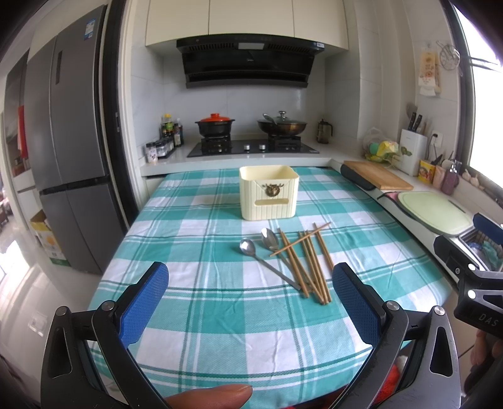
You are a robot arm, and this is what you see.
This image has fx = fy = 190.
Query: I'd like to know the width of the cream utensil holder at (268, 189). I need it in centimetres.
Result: Looks like 16cm.
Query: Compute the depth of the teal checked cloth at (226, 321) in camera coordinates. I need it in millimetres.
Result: About 288mm.
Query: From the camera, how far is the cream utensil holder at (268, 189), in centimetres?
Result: 52cm.
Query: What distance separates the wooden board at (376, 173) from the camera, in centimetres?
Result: 71cm, roughly.
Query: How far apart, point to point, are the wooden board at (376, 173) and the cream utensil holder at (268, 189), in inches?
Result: Approximately 22in.
